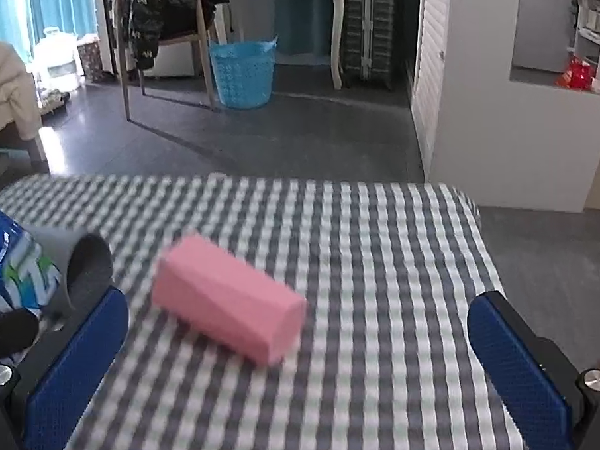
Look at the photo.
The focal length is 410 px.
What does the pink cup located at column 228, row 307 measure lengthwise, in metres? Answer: 0.110 m
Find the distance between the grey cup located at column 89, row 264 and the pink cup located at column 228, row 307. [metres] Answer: 0.146 m
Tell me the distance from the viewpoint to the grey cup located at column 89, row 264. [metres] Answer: 0.307 m
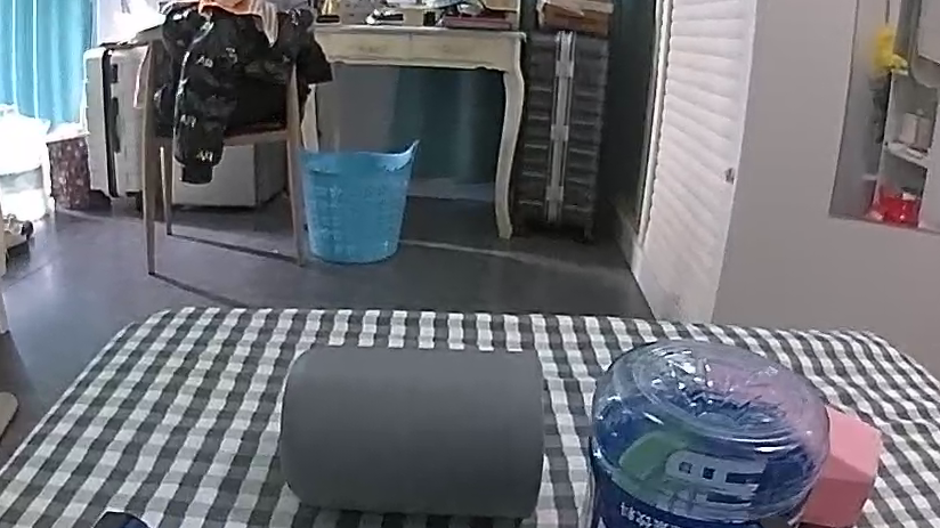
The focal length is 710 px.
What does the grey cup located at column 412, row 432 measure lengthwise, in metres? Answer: 0.102 m
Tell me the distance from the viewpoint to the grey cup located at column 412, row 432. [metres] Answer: 0.262 m
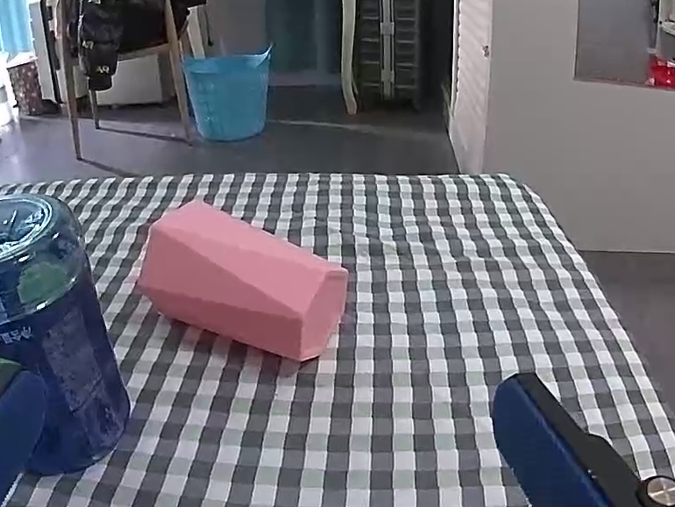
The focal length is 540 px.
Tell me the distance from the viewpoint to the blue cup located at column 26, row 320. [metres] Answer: 0.175 m
